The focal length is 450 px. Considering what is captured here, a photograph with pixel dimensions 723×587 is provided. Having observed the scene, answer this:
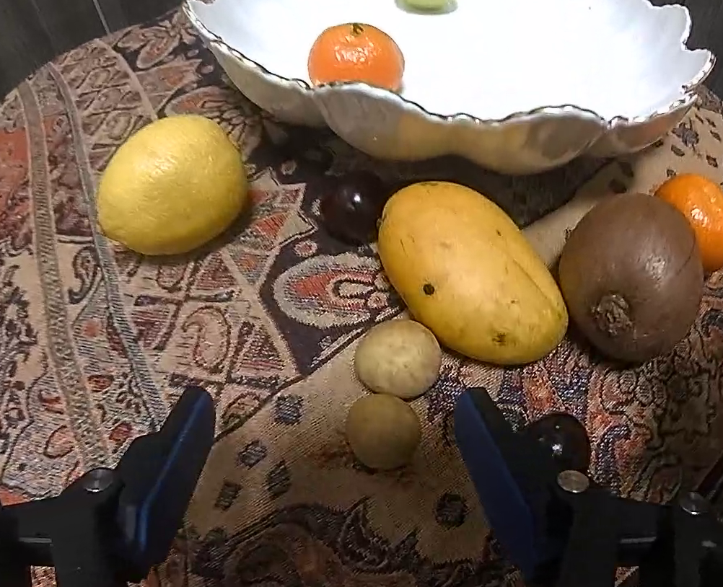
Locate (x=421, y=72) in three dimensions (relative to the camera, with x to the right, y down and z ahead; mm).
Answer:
(36, -126, 230)

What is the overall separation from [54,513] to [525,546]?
0.085m

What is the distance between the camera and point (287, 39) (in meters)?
0.239

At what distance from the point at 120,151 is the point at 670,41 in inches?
11.26

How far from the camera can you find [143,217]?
146 mm

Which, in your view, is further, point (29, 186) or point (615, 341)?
point (29, 186)

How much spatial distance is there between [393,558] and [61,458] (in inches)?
4.90

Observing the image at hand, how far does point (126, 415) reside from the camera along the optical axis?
0.142 m

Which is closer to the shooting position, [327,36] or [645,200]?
[645,200]

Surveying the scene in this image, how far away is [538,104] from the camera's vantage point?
21.2 cm

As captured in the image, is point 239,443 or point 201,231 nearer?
point 239,443

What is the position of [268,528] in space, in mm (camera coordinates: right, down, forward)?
(-28, 74, 122)

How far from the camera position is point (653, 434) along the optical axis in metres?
0.131

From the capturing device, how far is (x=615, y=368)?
5.71 inches

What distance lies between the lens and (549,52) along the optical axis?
24.1 centimetres

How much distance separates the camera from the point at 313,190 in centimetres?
19.4

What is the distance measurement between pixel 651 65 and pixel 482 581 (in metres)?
0.261

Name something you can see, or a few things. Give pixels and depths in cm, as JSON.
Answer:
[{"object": "counter", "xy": [49, 294], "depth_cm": 16.8}]
